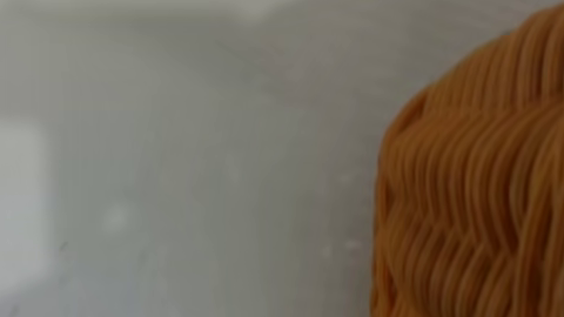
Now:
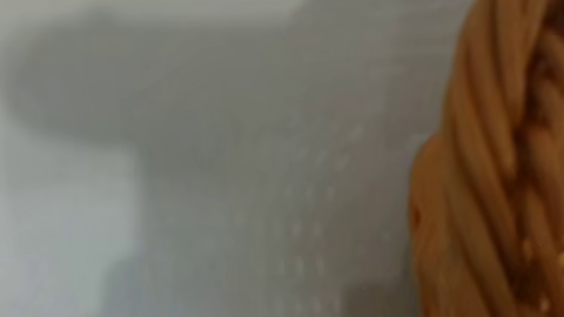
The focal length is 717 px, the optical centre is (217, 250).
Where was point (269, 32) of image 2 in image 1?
out of view
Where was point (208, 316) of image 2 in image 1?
[343, 184]
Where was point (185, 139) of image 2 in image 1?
[381, 35]
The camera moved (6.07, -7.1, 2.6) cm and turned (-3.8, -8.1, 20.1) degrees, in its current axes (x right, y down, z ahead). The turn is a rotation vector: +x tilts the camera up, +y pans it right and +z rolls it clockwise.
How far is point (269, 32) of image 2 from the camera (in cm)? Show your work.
In image 1: out of view, so can't triangulate
Depth ≈ 18.4 cm
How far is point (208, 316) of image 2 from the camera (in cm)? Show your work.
In image 1: (343, 184)
Lens distortion: small
With the camera's turn undone = (343, 184) rotated by (3.8, 8.1, -20.1) degrees = (410, 74)
Disparity in y = 74 - 316 = -242 px
Pixels from centre = 74 - 250 = -176 px
Depth = (focal length · move down - pixels from centre · move ahead) / disparity = (717 · (-7.1) - (-176) · 2.6) / (-242) = (-5090.7 - (-457.6)) / (-242) = -4633.1 / (-242) = 19.1 cm
